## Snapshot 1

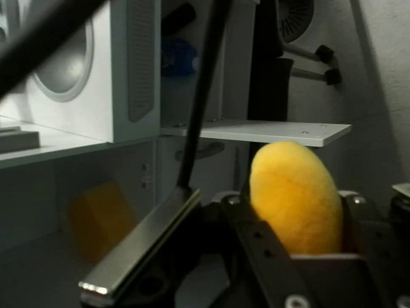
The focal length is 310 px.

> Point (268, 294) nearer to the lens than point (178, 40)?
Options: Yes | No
Yes
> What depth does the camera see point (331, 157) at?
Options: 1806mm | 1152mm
1152mm
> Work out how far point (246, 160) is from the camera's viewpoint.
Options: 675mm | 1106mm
675mm
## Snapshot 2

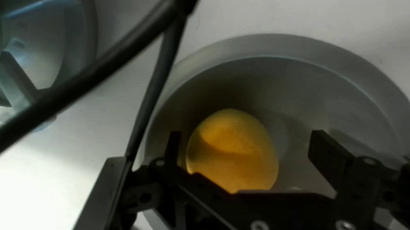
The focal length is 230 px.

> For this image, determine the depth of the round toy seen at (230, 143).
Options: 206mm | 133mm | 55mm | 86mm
133mm
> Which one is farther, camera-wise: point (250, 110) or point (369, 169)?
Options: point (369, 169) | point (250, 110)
point (250, 110)
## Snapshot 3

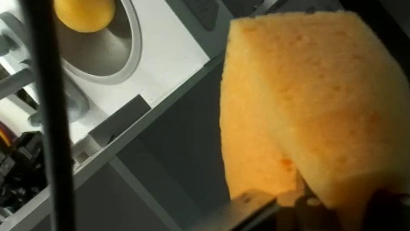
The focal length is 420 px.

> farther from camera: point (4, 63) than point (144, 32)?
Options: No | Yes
Yes
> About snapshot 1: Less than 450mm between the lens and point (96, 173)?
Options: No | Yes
No
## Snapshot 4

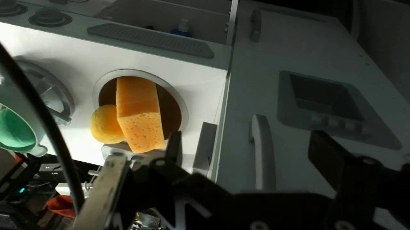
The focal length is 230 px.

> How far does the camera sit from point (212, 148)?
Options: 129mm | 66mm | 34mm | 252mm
252mm
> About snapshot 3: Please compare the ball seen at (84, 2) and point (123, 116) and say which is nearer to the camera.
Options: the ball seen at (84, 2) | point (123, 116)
point (123, 116)
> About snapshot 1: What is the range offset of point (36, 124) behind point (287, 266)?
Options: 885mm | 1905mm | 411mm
411mm
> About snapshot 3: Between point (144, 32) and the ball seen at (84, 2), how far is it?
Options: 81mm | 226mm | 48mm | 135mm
81mm
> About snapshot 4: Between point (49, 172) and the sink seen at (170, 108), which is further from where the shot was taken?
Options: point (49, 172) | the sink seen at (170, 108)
point (49, 172)
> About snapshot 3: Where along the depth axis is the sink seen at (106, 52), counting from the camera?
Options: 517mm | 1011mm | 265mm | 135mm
517mm
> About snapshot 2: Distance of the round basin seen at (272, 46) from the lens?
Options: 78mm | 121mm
121mm
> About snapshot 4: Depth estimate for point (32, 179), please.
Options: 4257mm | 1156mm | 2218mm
2218mm
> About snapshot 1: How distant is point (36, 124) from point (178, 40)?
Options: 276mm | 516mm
276mm
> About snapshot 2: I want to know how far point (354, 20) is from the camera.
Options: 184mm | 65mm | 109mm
109mm
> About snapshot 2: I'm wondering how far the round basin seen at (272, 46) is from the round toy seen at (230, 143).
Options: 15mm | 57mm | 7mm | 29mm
57mm
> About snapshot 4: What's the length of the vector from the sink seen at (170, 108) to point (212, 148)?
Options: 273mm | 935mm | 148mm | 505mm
148mm
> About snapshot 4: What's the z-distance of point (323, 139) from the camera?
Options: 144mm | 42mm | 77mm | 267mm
144mm
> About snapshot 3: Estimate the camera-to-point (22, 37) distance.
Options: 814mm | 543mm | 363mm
543mm
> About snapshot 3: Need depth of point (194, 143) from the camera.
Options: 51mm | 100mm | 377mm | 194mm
377mm
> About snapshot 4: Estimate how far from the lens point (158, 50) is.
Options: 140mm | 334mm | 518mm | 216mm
334mm
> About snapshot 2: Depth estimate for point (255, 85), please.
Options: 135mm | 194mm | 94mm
135mm
